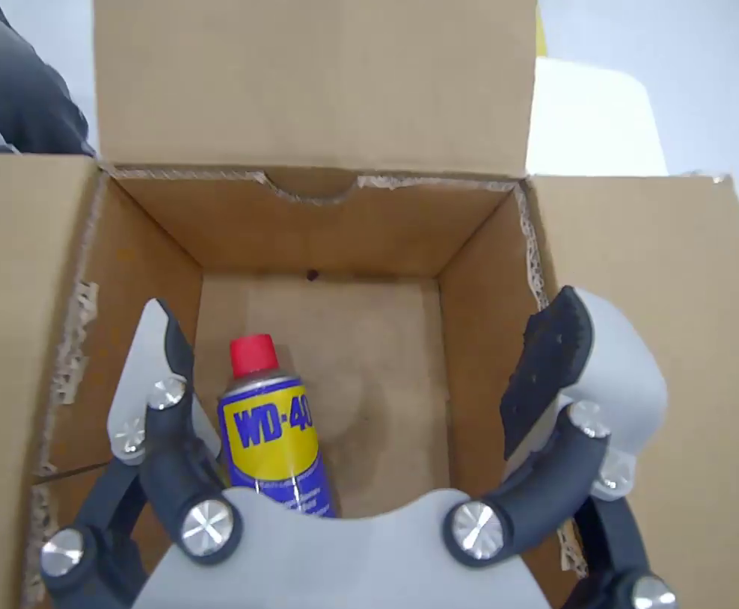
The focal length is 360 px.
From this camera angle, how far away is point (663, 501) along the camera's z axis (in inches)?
5.86

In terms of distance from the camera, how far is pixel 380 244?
0.882 ft

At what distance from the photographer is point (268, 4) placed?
0.527ft

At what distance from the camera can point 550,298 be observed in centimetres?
17.6

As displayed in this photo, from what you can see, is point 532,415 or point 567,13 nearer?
point 532,415

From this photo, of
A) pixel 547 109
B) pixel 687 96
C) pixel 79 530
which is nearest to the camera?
pixel 79 530

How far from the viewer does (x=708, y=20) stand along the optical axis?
1540 mm

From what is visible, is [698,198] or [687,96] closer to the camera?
[698,198]

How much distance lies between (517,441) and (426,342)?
0.235 meters

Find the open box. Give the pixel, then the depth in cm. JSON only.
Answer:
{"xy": [311, 51], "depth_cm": 16.7}

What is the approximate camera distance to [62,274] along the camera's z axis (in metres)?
0.155

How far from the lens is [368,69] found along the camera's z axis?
0.172 meters

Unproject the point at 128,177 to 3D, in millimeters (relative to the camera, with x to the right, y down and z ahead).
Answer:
(-127, -66, 177)

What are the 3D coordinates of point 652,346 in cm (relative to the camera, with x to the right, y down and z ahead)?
(13.3, 2.0, 16.5)

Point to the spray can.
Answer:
(274, 433)

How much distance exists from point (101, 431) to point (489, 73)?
27.3 cm

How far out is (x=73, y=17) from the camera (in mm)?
978

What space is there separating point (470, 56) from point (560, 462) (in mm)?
190

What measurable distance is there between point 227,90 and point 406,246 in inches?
6.14
